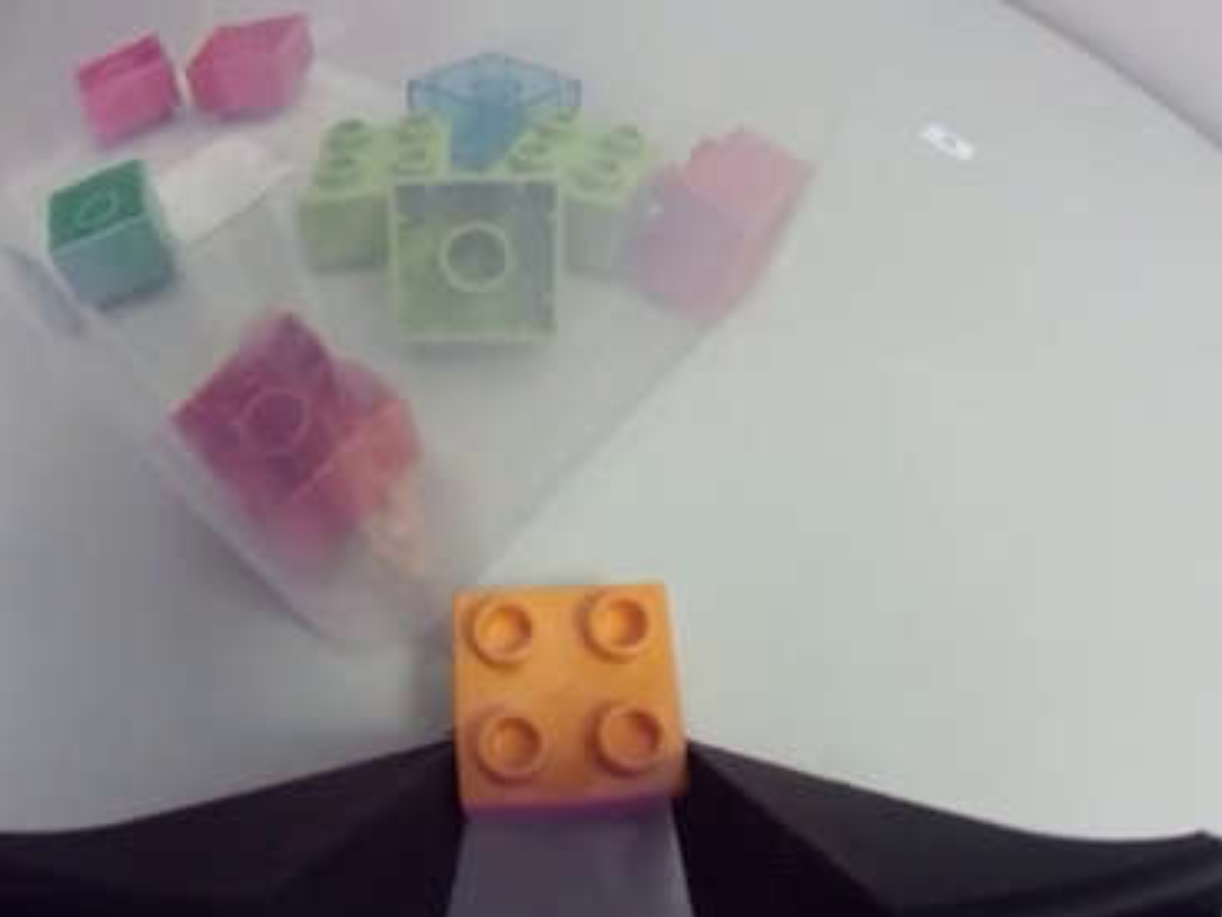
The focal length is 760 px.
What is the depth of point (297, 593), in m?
0.13
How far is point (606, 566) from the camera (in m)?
0.14
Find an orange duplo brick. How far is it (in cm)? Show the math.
Location: (566, 692)
Endpoints: (454, 702), (676, 687)
Size in pixels = √((676 − 454)² + (702 − 687)²) = 223 px
Actual size ≈ 2.9 cm
Depth = focal length × actual size / size in pixels = 760 × 2.9 / 223 = 9.9 cm
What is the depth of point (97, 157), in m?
0.18
